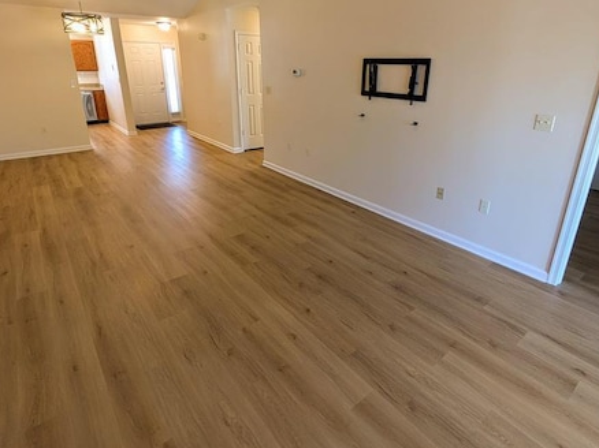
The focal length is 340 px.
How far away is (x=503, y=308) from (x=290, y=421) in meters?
1.62

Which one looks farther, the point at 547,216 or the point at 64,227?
the point at 64,227

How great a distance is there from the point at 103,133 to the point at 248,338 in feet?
25.0

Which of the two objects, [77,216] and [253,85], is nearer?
[77,216]

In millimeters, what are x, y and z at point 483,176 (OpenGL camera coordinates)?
(1529, 408, -2716)

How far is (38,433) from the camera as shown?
1.59 meters

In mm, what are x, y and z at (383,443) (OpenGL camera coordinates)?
(365, -922, -1553)

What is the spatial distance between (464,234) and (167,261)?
2.56m

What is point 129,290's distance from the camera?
97.0 inches

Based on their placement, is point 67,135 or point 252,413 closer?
point 252,413

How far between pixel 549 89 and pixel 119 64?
7.25m

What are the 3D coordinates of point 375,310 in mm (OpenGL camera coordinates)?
(506, -552, -2288)

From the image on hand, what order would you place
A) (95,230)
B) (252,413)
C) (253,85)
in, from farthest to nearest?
(253,85) > (95,230) > (252,413)

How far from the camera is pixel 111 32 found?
6.25 meters

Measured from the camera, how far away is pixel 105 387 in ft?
5.88

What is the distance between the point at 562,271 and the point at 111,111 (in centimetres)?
941

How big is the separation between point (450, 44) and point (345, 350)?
2459 millimetres

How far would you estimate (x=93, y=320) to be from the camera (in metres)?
2.21

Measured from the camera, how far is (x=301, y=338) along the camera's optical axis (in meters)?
2.08

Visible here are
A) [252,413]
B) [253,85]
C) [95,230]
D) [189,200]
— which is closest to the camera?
[252,413]

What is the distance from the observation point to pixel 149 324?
2.17m

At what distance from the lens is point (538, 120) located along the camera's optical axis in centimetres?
229

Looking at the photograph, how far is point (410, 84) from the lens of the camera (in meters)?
2.90
